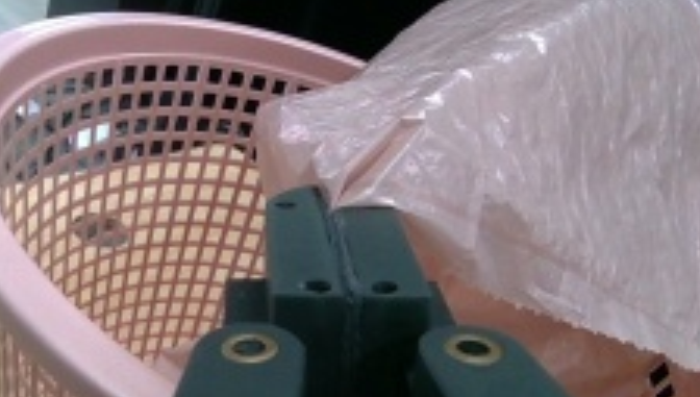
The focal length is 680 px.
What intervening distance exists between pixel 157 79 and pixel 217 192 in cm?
7.0

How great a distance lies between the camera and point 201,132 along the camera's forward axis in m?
0.329

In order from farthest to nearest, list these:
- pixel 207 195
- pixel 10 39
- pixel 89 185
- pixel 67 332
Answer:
pixel 207 195 > pixel 89 185 > pixel 10 39 > pixel 67 332

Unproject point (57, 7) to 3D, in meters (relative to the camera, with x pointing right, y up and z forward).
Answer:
(-0.941, 0.613, 2.143)

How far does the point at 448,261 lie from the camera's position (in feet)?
0.469

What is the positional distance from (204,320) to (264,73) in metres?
0.135

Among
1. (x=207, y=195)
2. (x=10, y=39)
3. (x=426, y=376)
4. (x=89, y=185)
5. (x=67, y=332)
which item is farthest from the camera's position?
(x=207, y=195)

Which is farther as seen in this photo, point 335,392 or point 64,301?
point 64,301

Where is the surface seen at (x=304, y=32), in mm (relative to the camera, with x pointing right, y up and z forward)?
(-115, 399, 1682)

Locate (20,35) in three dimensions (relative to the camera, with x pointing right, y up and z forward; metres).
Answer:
(-0.114, 0.056, 0.228)

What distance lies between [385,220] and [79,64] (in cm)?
18.9

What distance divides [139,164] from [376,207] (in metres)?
0.214

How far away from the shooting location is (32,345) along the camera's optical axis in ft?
0.411

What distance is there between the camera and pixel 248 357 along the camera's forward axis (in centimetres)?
7.4

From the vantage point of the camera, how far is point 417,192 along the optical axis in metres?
0.141

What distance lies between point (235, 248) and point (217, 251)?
0.033ft

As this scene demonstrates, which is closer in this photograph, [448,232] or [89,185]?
[448,232]

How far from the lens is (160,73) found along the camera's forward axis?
0.974ft

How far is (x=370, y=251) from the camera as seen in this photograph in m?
0.098

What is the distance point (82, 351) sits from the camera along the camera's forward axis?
123 mm

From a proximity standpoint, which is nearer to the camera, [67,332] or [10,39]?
[67,332]

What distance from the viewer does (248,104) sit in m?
0.340
